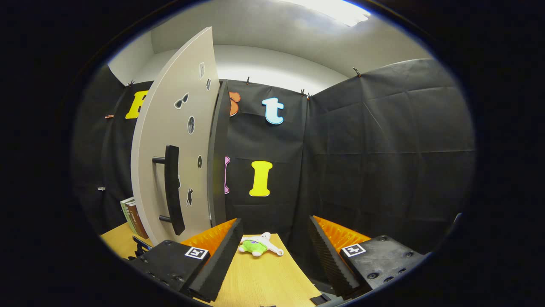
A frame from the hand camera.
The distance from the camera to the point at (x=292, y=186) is 1146 millimetres.
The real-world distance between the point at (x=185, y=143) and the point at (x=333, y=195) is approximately 866 millimetres.
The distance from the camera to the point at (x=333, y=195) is 802 millimetres.
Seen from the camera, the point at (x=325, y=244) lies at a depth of 80 millimetres.
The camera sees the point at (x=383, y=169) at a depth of 519 millimetres.
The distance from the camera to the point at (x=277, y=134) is 1123 millimetres.
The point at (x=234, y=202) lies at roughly 970 millimetres from the camera.
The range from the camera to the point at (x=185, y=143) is 245 millimetres.
